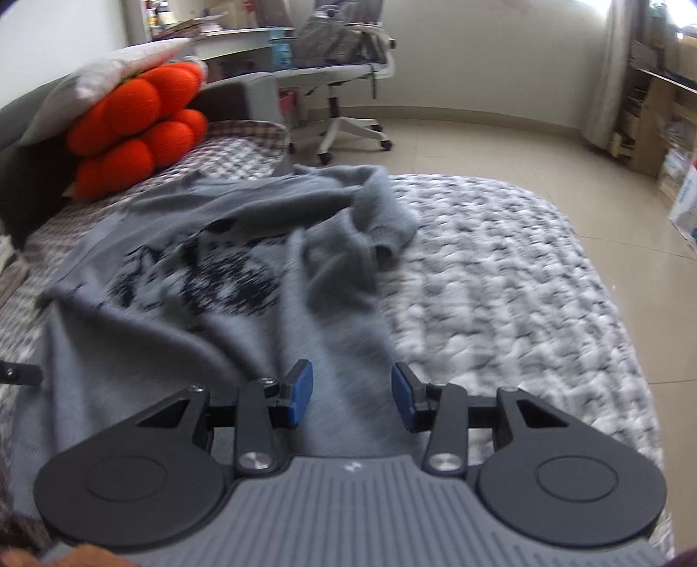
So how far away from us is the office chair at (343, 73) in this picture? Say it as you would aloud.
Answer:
One hundred sixteen centimetres.
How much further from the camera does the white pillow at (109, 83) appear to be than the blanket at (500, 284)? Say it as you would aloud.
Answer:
Nineteen centimetres.
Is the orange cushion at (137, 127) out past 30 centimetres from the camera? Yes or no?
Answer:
Yes.
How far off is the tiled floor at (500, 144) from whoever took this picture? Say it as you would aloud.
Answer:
One hundred fifty-five centimetres.
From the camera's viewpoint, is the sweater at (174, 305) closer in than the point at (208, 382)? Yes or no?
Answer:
No.
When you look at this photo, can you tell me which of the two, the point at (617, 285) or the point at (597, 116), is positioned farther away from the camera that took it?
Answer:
The point at (597, 116).
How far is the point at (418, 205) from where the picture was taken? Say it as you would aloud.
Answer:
Thirty-two centimetres.
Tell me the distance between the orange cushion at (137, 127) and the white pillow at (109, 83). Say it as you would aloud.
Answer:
Fourteen centimetres.
